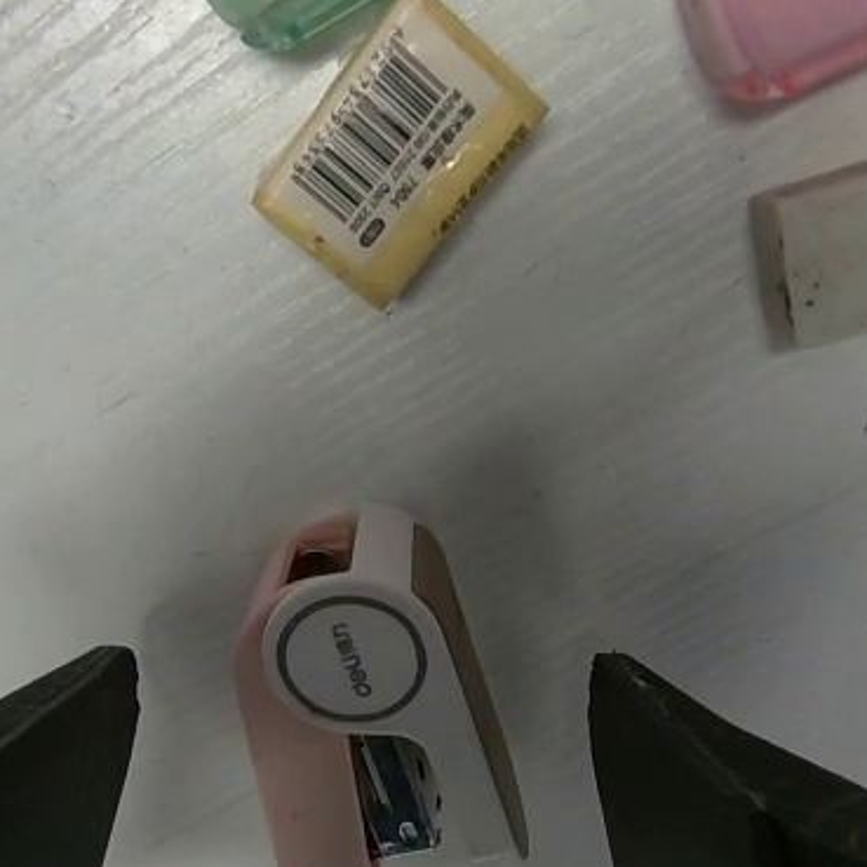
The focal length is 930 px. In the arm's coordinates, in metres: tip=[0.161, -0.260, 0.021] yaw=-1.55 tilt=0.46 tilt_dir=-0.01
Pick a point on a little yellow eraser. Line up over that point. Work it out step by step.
Little yellow eraser: at (398, 142)
Going straight down, the gripper lands at: (357, 671)
Error right in the image ≈ 0.007 m
Error up in the image ≈ 0.078 m
Image right, in the arm's axes = (cos(yaw), sin(yaw)) = (cos(-1.55), sin(-1.55)) = (0.021, -1.000)
Image up, in the arm's axes = (-sin(yaw), cos(yaw)) = (1.000, 0.021)
Move = error right * image right + error up * image up = 0.007 * (0.021, -1.000) + 0.078 * (1.000, 0.021) = (0.078, -0.005) m
New position = tip + move = (0.161, -0.260) + (0.078, -0.005) = (0.239, -0.265) m
Length of the move = sqrt(0.078^2 + (-0.005)^2) = 0.078 m
Already lined up (within 0.02 m)? 0.078 >= 0.02, so no
